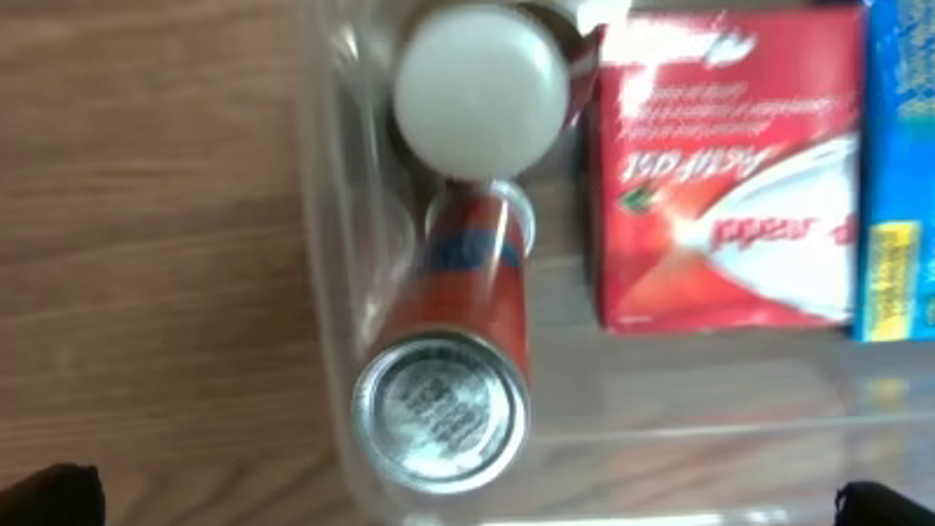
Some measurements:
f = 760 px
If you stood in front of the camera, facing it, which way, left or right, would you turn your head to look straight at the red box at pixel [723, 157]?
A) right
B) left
B)
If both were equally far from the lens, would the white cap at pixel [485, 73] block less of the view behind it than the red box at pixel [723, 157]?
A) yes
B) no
A)
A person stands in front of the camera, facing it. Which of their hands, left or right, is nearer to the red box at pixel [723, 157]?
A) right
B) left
B)
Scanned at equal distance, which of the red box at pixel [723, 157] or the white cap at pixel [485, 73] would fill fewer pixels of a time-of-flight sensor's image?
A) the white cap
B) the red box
A)
